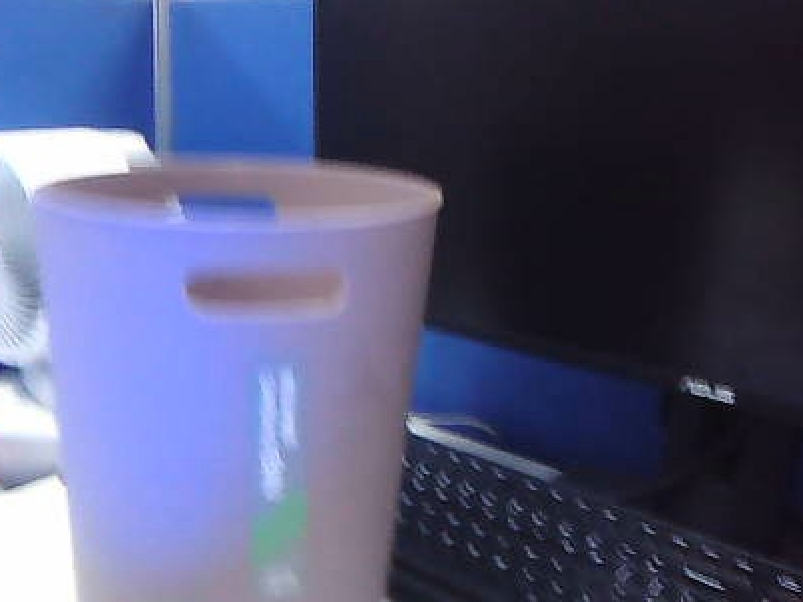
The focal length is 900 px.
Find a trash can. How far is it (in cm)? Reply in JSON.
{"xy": [236, 303], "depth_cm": 36.4}
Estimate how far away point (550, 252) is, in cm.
56.9
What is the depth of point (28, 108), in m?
0.905
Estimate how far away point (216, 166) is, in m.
0.539
